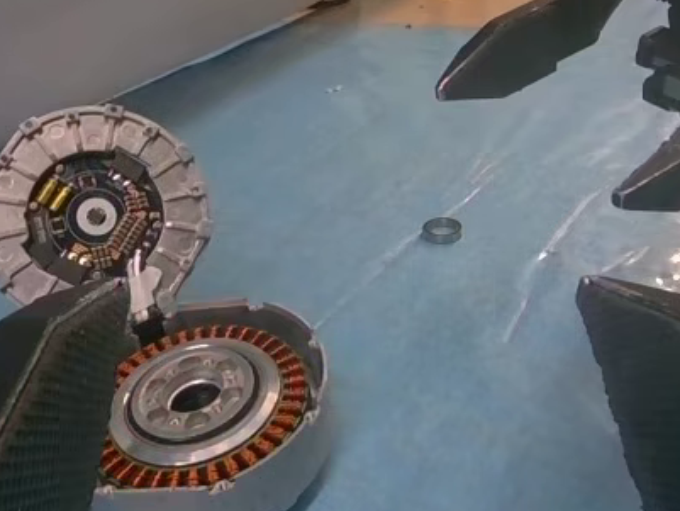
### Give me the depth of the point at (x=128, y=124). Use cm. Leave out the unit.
27.0

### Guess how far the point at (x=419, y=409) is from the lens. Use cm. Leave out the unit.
24.7

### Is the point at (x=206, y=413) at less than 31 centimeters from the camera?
Yep.

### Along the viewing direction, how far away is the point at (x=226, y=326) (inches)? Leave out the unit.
10.1

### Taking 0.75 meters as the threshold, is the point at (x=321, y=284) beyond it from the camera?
Nope.

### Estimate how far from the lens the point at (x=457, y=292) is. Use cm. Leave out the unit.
30.4

